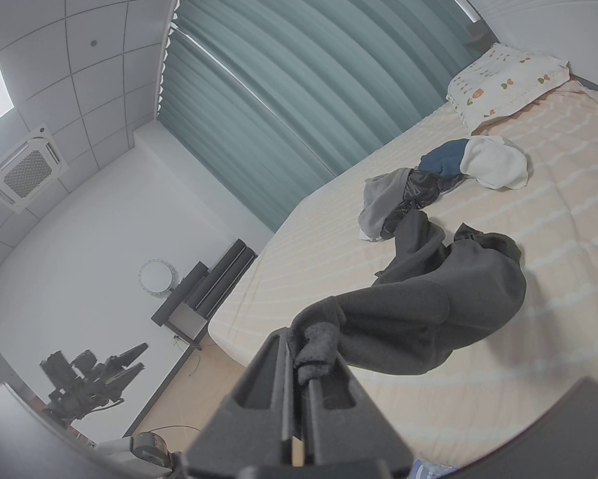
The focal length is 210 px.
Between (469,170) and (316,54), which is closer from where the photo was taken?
(469,170)

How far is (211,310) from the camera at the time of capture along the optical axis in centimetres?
267.3

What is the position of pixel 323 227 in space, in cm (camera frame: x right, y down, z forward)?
(12.6, -6.0, 106.2)

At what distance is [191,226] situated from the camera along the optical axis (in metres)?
3.03

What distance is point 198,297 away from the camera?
255.1 centimetres

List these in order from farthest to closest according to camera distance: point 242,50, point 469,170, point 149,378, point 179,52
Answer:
1. point 149,378
2. point 179,52
3. point 242,50
4. point 469,170

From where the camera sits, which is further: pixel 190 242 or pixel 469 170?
pixel 190 242

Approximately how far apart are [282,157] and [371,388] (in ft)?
7.28

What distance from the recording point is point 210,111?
2.09m

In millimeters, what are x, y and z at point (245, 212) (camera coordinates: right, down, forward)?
(-830, -408, 3176)

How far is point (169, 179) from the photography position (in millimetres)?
2806

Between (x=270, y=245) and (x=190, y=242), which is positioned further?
(x=190, y=242)

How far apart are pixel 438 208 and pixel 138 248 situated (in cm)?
341.0

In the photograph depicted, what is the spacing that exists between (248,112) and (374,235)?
6.553 feet

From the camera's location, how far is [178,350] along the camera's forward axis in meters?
2.52

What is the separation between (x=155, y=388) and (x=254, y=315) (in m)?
2.79

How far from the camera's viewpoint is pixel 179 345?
2.56 m

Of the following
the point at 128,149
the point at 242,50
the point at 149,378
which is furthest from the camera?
the point at 128,149

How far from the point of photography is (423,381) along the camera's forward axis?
0.842 feet

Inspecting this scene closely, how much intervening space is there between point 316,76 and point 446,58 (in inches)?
38.80

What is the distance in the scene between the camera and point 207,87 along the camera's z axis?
1854mm

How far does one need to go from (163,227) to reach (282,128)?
2.31 meters

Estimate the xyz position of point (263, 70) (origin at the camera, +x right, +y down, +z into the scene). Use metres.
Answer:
(-0.303, -1.496, 1.491)
